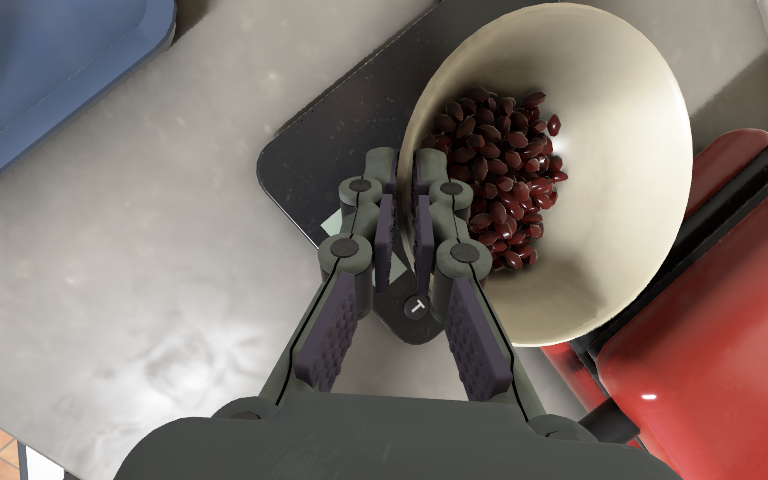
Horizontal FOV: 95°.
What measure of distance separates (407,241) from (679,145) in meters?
0.134

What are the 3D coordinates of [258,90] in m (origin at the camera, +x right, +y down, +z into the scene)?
(-0.075, -0.089, 0.211)

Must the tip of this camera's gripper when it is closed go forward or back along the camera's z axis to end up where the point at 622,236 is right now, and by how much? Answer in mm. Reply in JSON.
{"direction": "forward", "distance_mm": 43}

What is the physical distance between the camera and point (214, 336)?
0.768 feet

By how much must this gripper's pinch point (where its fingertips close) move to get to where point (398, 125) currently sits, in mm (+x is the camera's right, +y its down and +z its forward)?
(1, -52, 78)

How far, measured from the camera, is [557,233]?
0.203m

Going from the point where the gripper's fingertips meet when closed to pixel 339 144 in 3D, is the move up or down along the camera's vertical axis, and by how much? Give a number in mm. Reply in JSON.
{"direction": "up", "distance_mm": 39}

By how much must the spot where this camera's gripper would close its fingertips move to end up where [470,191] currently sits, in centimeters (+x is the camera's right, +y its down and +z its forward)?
(2.1, 0.2, -2.0)

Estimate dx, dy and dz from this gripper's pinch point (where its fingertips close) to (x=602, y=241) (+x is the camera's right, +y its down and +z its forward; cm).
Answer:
(10.8, 1.9, 5.0)

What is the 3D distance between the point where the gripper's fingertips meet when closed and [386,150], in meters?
0.019

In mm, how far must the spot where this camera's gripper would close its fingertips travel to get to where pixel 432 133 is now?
52

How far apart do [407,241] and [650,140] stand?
131mm

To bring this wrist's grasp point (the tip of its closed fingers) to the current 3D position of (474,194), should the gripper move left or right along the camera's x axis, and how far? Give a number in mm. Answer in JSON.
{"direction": "right", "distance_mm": 36}

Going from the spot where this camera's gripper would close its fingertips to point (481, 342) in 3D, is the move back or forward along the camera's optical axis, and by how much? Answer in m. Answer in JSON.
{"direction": "back", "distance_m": 0.063}

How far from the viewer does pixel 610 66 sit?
157mm

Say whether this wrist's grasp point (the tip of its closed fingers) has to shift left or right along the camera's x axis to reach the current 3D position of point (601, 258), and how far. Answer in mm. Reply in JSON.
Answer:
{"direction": "right", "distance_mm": 105}

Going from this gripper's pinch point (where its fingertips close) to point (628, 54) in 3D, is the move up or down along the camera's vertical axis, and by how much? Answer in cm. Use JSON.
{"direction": "up", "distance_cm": 6.0}

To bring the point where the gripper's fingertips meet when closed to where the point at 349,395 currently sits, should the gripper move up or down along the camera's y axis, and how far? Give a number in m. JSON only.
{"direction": "down", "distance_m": 0.043}

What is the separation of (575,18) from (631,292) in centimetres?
12.2

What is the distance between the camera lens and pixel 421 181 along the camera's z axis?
125mm
